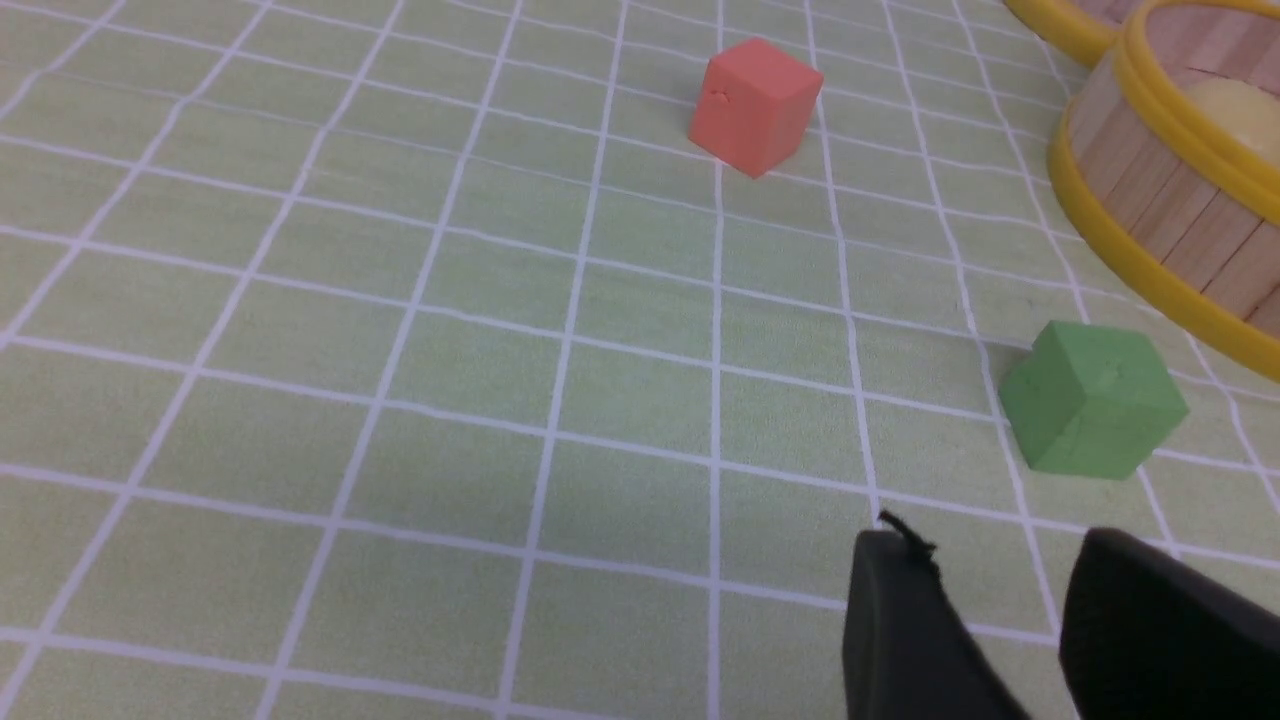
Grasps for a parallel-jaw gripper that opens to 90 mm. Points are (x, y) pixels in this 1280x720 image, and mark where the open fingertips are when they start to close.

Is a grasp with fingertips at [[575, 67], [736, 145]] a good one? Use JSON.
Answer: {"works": false, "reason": "finger_hits_object"}

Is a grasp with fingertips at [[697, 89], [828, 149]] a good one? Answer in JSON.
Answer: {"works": true}

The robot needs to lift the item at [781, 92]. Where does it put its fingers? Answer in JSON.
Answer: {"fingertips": [[694, 97], [804, 163]]}

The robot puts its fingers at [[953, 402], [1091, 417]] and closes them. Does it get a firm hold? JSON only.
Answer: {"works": false, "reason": "finger_hits_object"}

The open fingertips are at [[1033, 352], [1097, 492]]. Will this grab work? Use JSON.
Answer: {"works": true}

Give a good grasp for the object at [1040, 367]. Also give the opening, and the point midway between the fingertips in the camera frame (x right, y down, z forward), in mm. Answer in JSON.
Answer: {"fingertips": [[953, 391], [1177, 433]], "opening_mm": 79, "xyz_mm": [137, 14, 295]}

